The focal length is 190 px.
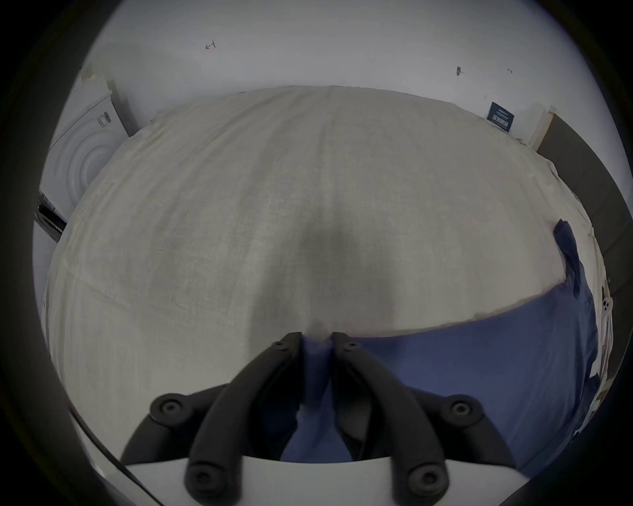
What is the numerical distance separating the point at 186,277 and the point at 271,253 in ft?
0.255

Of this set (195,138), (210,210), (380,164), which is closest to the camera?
(210,210)

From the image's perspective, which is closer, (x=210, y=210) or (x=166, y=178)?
(x=210, y=210)

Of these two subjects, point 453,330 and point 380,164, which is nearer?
point 453,330

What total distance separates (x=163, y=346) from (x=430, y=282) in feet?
0.711

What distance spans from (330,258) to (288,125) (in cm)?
24.4

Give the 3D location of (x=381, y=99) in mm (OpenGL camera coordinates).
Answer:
(172, 410, -365)

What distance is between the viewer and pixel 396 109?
31.9 cm

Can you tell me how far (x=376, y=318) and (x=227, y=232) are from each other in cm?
13.7

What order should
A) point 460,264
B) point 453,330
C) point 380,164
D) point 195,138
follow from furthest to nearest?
point 195,138 → point 380,164 → point 460,264 → point 453,330

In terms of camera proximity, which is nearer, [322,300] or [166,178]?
[322,300]

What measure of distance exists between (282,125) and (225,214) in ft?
0.646

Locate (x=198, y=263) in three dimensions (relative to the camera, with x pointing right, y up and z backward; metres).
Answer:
(-0.099, -0.008, -0.137)

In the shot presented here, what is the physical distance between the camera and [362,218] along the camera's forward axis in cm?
15.3

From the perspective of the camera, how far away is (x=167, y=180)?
0.663ft

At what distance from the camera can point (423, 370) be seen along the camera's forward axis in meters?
0.096

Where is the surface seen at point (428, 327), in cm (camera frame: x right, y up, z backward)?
(7.9, -5.2, -11.0)

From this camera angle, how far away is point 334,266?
133 millimetres

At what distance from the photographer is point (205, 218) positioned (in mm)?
159

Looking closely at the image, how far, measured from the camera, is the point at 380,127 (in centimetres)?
24.9

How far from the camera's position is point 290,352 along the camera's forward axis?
0.084 metres

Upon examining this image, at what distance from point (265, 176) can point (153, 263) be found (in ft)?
0.484

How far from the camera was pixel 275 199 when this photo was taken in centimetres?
16.5
